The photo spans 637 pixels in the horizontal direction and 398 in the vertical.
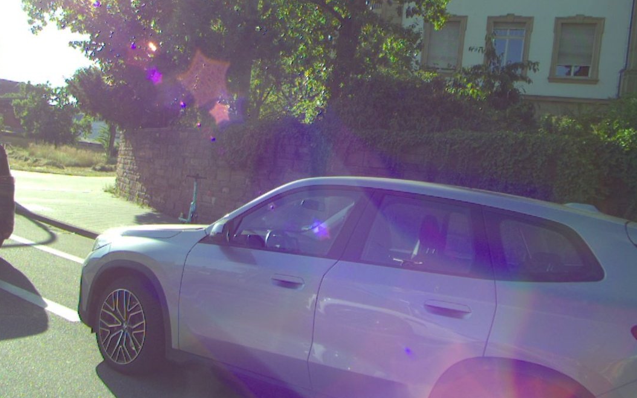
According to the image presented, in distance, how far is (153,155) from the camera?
17.6m

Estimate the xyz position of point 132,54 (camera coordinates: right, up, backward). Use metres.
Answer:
(-5.92, 4.44, -18.29)

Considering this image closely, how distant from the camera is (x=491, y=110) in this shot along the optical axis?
11.8m

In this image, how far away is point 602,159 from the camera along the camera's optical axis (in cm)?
939

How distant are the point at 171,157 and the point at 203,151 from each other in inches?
75.4

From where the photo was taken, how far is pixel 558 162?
9672 mm

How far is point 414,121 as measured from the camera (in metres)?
11.3

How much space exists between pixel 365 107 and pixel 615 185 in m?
4.63

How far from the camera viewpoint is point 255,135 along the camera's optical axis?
13.3m

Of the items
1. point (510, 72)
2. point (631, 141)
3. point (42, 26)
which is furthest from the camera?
point (42, 26)

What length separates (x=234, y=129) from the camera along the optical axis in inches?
545

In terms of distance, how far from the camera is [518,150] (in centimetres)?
993

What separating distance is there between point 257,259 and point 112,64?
55.9ft

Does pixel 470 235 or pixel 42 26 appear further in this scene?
pixel 42 26

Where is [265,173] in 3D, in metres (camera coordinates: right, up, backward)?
(-1.21, 0.56, -13.30)

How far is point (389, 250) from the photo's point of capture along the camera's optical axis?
3.72m

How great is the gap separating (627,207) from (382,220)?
22.9ft

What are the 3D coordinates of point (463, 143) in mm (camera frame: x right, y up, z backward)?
(2394, 911, -10417)

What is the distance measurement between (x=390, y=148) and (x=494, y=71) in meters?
3.47

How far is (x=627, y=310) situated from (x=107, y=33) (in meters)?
17.2

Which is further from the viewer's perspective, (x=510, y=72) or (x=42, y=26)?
(x=42, y=26)

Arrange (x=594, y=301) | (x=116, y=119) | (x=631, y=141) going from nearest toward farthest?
(x=594, y=301)
(x=631, y=141)
(x=116, y=119)
